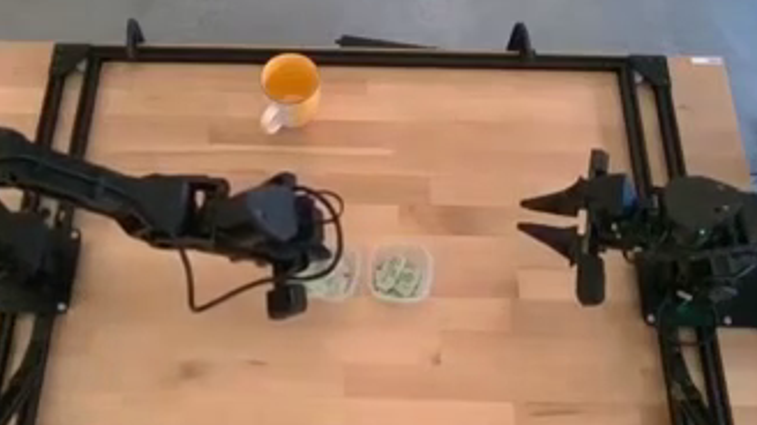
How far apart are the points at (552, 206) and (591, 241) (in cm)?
7.4
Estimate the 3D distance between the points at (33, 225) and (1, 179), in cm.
24.4
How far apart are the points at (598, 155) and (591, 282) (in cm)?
16.7
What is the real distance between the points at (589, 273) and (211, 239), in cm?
41.7
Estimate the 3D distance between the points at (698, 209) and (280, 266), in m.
0.474
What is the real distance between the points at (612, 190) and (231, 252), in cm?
43.5
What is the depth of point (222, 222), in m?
0.808
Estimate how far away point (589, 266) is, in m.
0.817
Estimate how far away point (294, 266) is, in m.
0.906
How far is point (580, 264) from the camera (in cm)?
82.1
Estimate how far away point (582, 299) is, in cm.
84.4
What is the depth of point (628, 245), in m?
0.846
